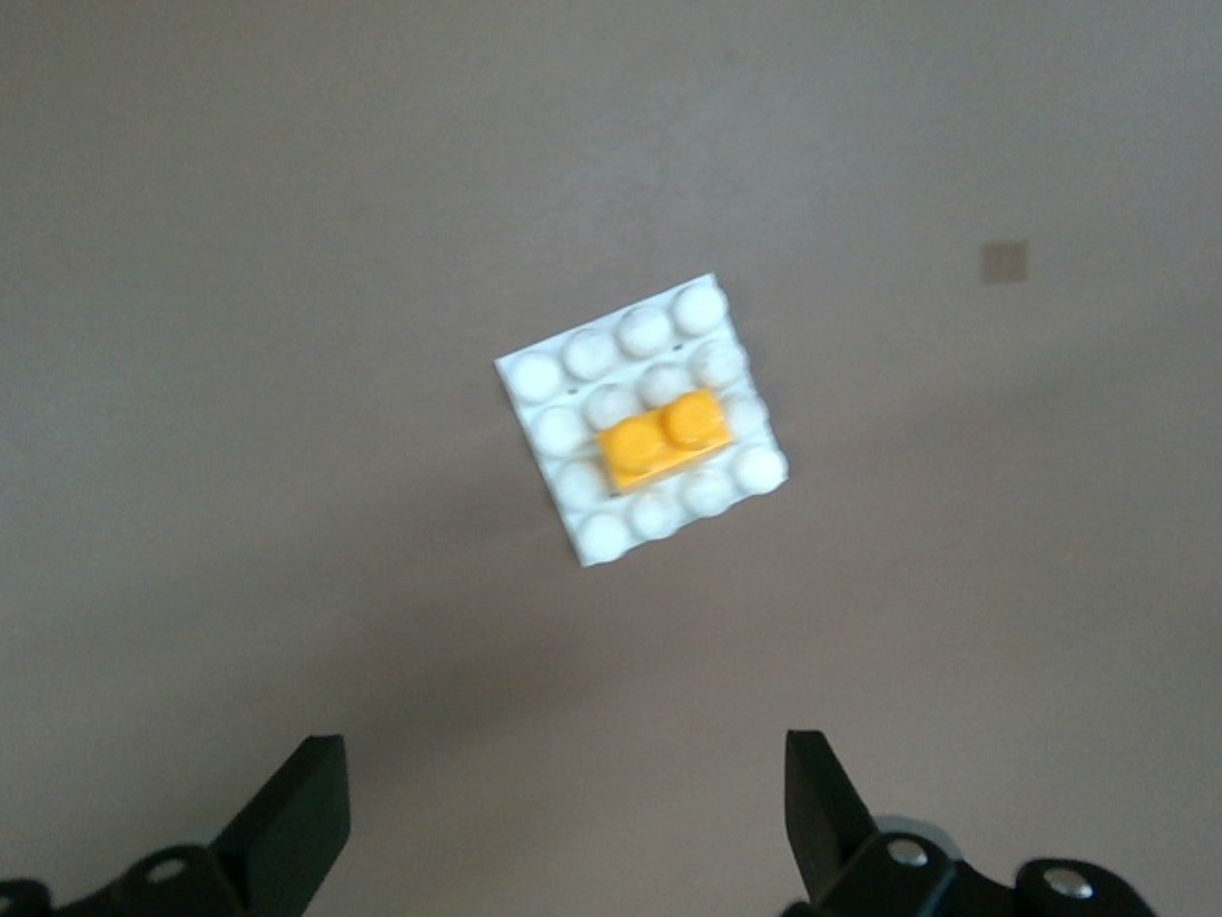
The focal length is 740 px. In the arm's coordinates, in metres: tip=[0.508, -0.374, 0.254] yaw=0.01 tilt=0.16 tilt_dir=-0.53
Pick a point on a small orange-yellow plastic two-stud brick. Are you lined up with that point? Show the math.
Small orange-yellow plastic two-stud brick: pixel (655, 444)
Where the gripper would land: (536, 501)
Offset right in the image: about 0.057 m
Offset up in the image: about 0.039 m
Image right, in the arm's axes = (cos(yaw), sin(yaw)) = (cos(0.01), sin(0.01)) = (1.000, 0.010)
Image up, in the arm's axes = (-sin(yaw), cos(yaw)) = (-0.010, 1.000)
Move = offset right * image right + offset up * image up = 0.057 * (1.000, 0.010) + 0.039 * (-0.010, 1.000) = (0.057, 0.040) m
New position = tip + move = (0.508, -0.374) + (0.057, 0.040) = (0.565, -0.334) m
Distance to move = sqrt(0.057^2 + 0.040^2) = 0.070 m
Lined up (within 0.02 m)? 0.070 >= 0.02, so no
